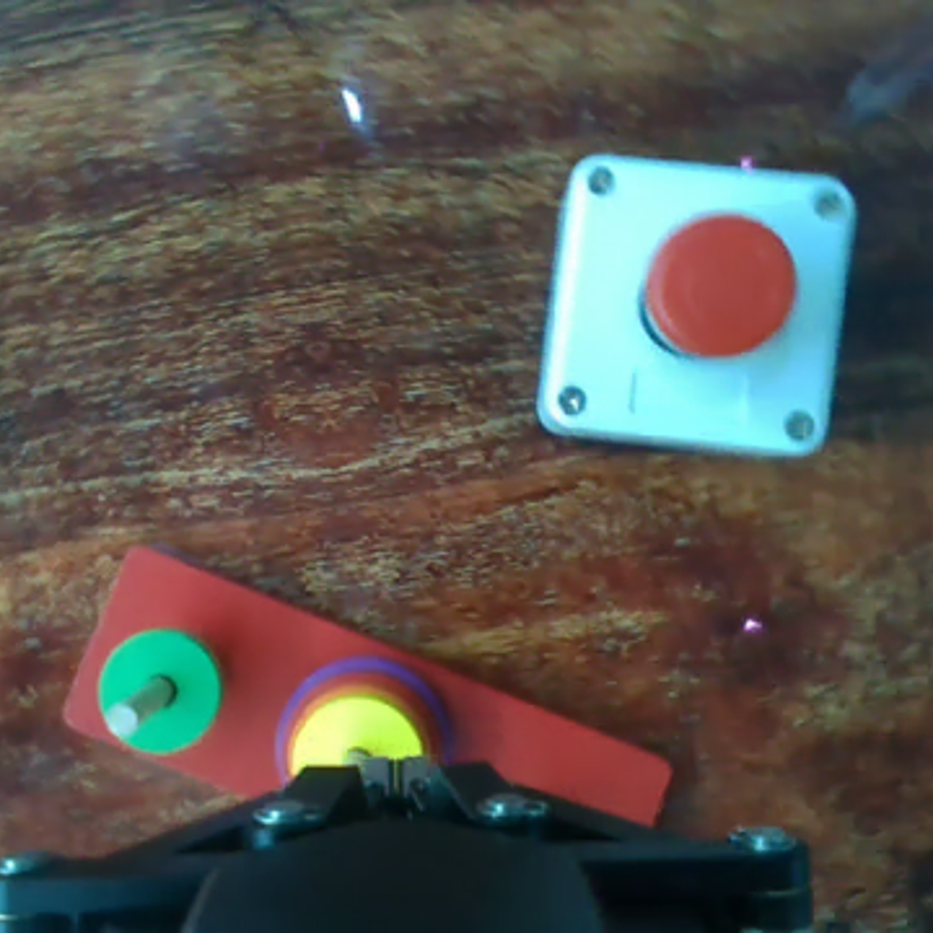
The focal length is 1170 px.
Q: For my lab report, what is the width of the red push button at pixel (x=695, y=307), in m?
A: 0.03 meters
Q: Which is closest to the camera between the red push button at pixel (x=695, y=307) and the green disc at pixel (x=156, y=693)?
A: the red push button
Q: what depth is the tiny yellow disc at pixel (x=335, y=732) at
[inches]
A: 13 inches
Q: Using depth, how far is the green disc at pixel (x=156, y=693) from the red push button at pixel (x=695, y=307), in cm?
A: 17 centimeters
